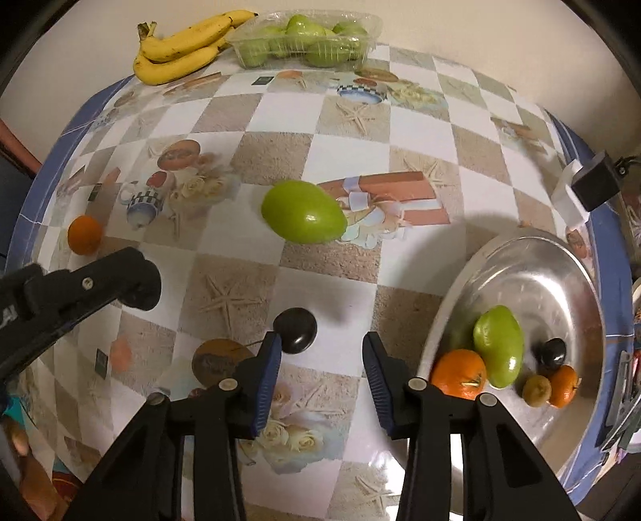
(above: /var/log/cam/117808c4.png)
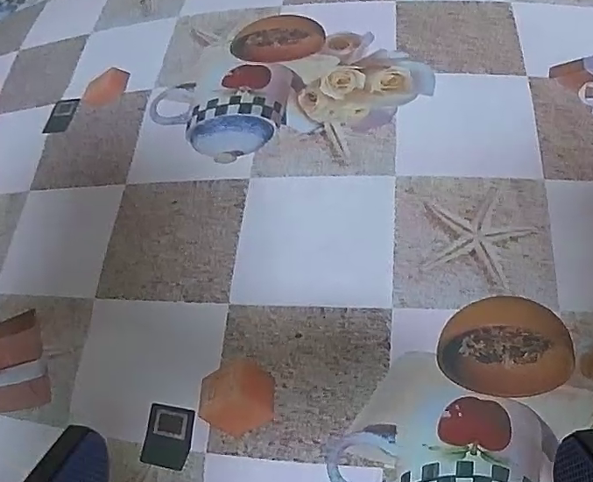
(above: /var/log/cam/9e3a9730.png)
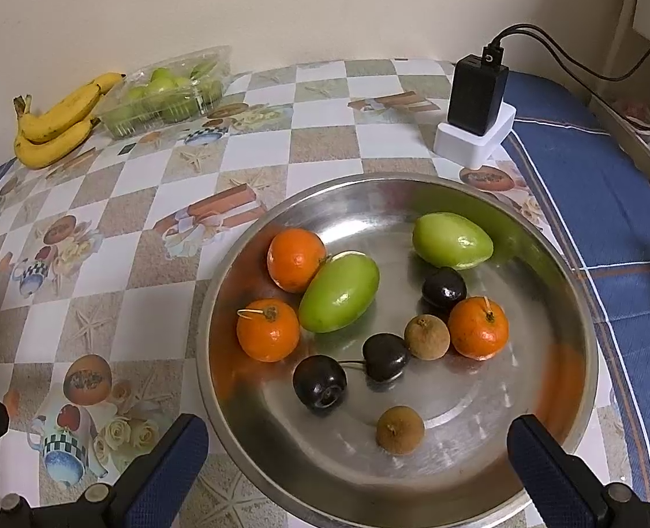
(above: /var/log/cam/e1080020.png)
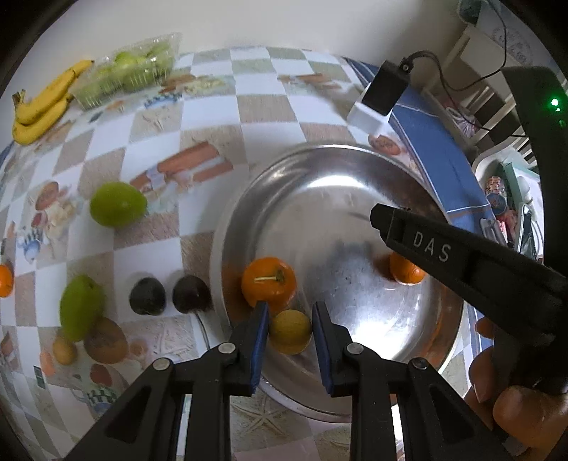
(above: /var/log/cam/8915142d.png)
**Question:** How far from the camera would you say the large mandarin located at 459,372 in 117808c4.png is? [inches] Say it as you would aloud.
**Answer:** Four inches

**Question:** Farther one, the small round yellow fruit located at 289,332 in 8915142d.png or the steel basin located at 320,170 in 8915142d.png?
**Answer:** The steel basin

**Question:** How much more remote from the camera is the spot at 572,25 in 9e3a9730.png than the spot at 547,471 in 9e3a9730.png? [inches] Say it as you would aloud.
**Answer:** Four inches

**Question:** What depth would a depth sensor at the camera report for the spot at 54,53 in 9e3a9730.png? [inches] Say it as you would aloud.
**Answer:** Thirteen inches

